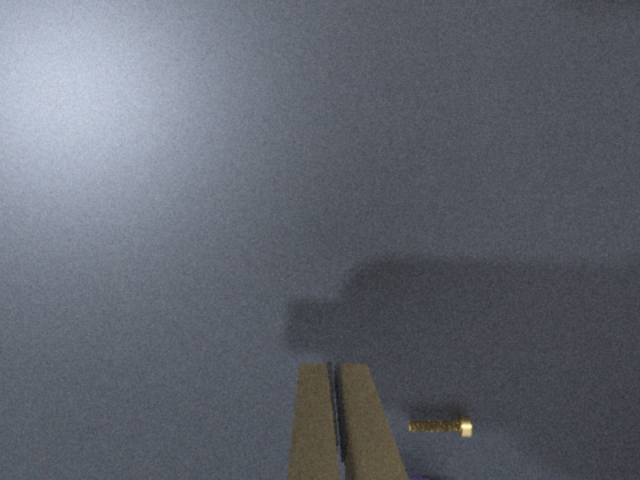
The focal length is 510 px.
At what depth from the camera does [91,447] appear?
0.154 m

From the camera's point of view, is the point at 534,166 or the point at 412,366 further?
the point at 412,366

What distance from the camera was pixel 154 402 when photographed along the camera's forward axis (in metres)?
0.147

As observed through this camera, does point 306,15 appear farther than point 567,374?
No

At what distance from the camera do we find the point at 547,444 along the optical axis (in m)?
0.151

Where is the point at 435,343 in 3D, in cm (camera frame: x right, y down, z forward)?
(3.0, 2.7, 13.8)

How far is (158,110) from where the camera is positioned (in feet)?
0.372

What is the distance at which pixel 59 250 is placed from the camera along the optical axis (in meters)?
0.127

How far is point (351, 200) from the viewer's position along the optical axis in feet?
0.401

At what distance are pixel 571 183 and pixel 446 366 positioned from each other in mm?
56

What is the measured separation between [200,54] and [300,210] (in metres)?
0.042

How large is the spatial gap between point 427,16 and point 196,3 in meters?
0.047

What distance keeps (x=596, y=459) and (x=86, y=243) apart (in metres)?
0.154

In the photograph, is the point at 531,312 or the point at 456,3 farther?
the point at 531,312

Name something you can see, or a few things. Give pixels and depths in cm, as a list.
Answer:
- bolt [443,426]: 14.4 cm

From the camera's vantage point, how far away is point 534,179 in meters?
0.120

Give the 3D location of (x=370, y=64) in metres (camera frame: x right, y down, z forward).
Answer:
(0.010, -0.037, 0.110)

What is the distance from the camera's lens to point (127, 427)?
15.1 cm
